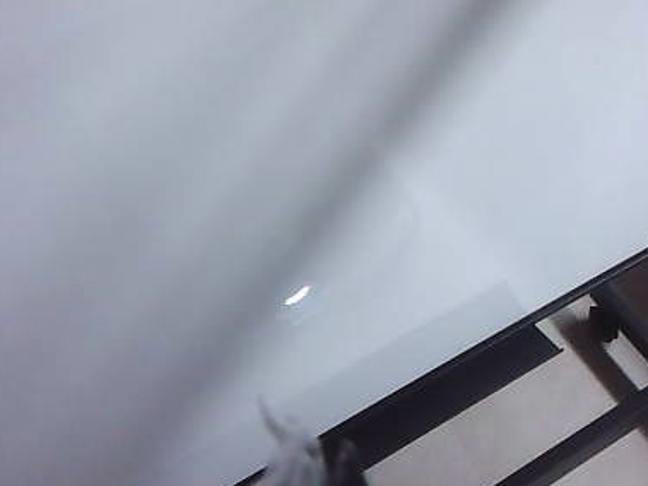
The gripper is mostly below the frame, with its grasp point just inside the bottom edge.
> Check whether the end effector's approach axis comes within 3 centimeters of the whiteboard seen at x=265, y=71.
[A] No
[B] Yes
A
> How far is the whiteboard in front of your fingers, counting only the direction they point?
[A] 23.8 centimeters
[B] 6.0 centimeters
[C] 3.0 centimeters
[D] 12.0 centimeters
A
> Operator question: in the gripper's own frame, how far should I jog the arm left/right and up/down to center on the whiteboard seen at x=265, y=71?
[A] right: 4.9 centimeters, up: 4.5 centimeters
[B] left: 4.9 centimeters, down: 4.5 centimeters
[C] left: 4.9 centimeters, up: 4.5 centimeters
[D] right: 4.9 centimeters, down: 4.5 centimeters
B
